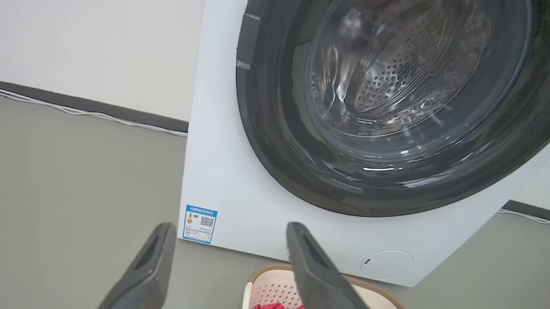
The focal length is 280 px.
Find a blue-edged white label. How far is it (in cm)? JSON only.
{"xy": [199, 224], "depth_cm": 60.8}
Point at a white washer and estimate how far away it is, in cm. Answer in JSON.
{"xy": [394, 170], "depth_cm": 46.6}
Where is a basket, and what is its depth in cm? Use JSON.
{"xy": [270, 288], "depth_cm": 51.3}
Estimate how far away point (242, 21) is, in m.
0.33
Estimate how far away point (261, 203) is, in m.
0.55
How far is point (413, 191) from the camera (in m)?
0.47
